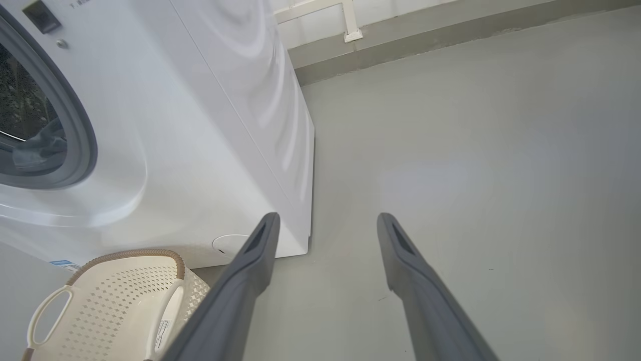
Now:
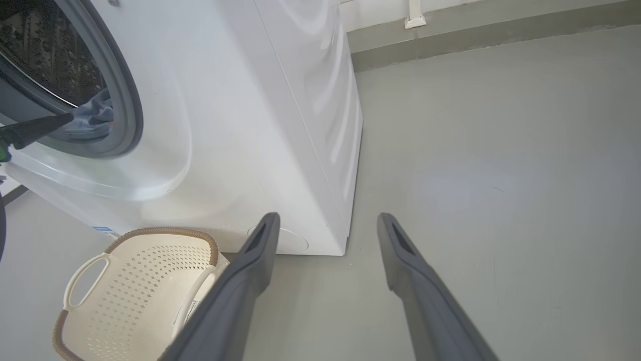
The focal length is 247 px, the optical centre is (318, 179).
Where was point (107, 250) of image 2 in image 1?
[69, 282]
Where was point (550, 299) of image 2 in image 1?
[481, 263]
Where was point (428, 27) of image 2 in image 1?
[365, 40]
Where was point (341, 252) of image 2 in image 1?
[304, 251]
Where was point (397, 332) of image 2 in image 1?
[358, 312]
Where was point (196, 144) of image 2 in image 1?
[151, 164]
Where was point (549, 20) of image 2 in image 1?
[466, 27]
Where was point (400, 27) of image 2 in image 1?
[341, 41]
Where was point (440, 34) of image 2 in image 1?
[377, 45]
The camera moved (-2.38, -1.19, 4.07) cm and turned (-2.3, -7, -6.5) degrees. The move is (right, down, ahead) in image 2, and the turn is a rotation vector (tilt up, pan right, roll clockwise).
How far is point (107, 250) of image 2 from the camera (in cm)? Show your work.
In image 1: (69, 282)
Lens distortion: too large to triangulate
Depth ≈ 45.3 cm
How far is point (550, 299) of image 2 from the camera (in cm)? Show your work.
In image 1: (481, 263)
Lens distortion: too large to triangulate
Depth ≈ 30.6 cm
